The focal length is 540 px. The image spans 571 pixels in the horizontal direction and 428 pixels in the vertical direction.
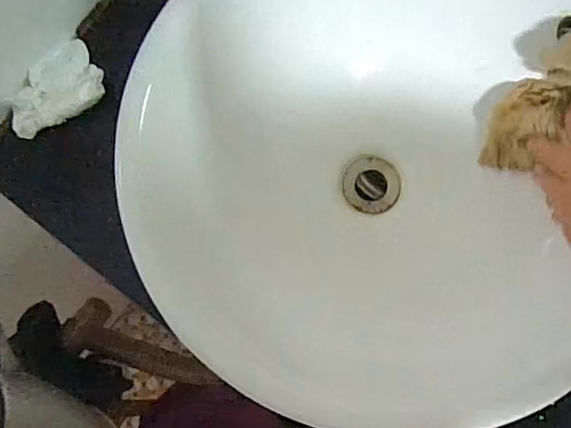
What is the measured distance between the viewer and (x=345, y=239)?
577 millimetres

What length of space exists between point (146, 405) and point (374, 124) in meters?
0.582

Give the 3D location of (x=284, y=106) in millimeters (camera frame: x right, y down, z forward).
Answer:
(-2, -110, 561)

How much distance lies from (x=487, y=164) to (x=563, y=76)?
10.9 cm

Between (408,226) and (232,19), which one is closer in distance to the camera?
(232,19)

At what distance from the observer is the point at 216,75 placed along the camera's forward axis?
0.515 metres

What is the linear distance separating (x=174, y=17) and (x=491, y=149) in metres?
0.324

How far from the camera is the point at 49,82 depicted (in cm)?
51.0

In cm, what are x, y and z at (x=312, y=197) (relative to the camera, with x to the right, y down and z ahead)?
(2.8, -1.8, 57.7)

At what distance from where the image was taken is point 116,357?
802 millimetres

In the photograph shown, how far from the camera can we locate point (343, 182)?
1.920ft

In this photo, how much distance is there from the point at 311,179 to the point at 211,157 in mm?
114

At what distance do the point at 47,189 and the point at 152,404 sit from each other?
0.478 m

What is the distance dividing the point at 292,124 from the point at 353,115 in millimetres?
68

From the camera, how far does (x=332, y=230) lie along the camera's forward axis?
577mm

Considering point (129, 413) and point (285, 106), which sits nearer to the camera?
point (285, 106)

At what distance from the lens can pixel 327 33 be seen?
0.556m

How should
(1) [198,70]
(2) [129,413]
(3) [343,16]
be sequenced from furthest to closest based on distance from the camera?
1. (2) [129,413]
2. (3) [343,16]
3. (1) [198,70]

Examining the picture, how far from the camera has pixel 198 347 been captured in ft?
1.410

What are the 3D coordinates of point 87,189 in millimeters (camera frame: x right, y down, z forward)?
(-193, -24, 521)

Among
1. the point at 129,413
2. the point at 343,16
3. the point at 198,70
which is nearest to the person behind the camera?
the point at 198,70

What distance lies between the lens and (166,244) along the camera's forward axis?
1.552 ft

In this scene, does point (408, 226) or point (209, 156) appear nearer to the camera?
point (209, 156)
